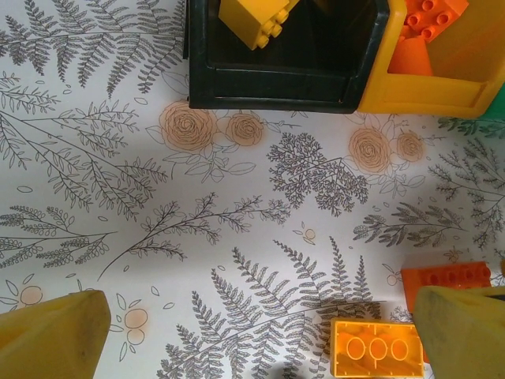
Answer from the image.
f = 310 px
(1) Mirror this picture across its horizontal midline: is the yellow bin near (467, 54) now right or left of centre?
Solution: Right.
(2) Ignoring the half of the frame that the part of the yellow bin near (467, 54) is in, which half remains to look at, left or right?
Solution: Left.
